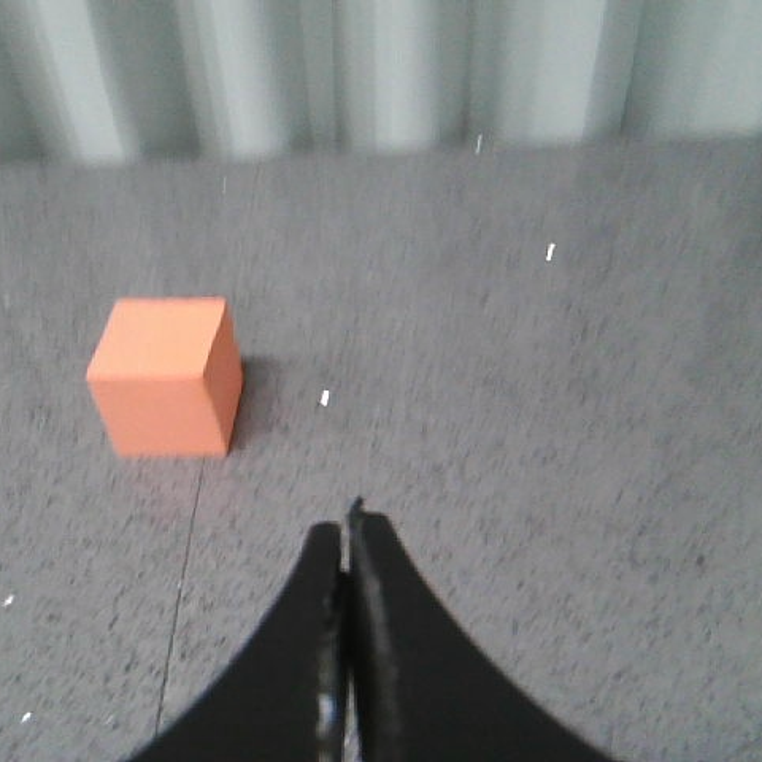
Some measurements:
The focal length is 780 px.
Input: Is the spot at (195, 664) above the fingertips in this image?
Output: no
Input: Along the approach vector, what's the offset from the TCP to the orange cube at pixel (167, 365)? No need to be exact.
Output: approximately 26 centimeters
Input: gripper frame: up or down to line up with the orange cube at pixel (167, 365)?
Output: down
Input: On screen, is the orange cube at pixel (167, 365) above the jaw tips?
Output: yes
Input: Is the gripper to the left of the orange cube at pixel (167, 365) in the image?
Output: no
